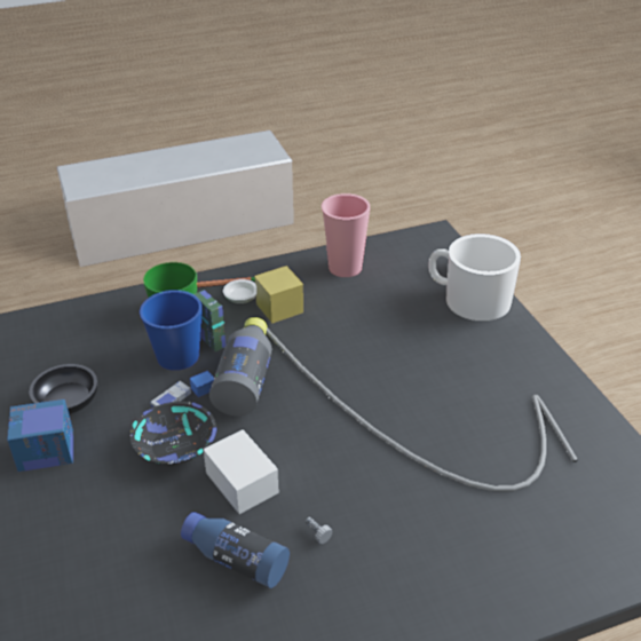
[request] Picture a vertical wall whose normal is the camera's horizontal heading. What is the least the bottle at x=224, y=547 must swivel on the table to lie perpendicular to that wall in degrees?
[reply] 61
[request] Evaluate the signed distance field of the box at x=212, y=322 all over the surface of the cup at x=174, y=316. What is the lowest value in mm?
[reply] 8
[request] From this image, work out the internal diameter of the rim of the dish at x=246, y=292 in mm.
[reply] 42
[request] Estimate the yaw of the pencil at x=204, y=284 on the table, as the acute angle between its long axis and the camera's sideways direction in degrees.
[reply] 9
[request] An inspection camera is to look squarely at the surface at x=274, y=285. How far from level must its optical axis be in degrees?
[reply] 90
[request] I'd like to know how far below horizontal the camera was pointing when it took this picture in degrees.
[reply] 39
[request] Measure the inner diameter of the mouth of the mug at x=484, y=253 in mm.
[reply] 90
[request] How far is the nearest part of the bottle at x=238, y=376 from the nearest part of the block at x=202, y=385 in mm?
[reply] 7
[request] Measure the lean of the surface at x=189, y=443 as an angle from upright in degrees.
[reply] 90
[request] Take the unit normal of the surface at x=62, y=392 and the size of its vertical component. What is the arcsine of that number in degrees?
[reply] 90
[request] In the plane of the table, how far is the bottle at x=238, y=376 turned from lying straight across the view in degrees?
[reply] 82
